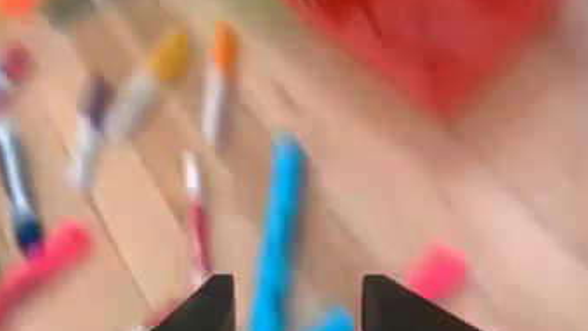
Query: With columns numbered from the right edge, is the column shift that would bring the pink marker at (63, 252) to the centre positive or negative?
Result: negative
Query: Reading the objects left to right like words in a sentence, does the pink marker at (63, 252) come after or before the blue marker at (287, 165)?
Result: before
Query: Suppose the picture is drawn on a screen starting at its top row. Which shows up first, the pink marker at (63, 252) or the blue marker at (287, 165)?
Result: the blue marker
